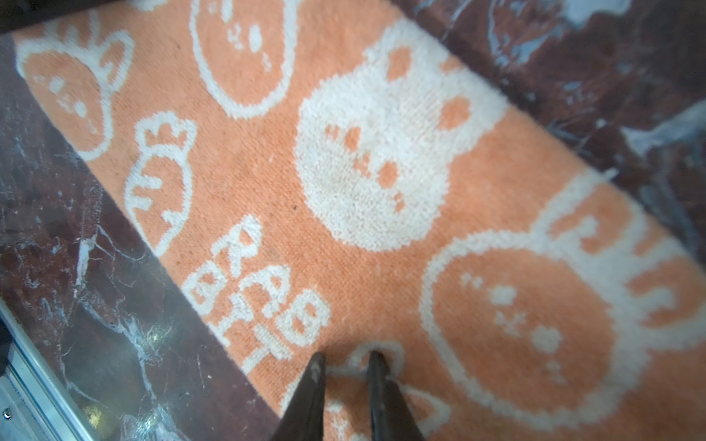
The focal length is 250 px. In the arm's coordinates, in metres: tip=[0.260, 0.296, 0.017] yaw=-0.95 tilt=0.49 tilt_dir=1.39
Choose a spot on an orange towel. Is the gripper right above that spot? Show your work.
Orange towel: pixel (356, 208)
Going straight down, the gripper lands at: (340, 364)
Error right in the picture ≈ 0.007 m
Error up in the picture ≈ 0.055 m
Picture right, in the arm's axes = (cos(yaw), sin(yaw)) = (cos(-0.95), sin(-0.95)) = (0.582, -0.813)
Picture up, in the arm's axes = (-sin(yaw), cos(yaw)) = (0.813, 0.582)
Move = error right × picture right + error up × picture up = 0.007 × (0.582, -0.813) + 0.055 × (0.813, 0.582) = (0.049, 0.026) m
Goal = tip + move = (0.260, 0.296) + (0.049, 0.026) = (0.309, 0.322) m
Length of the move = √(0.049² + 0.026²) = 0.055 m
Lined up (within 0.02 m)? 0.055 ≥ 0.02, so no
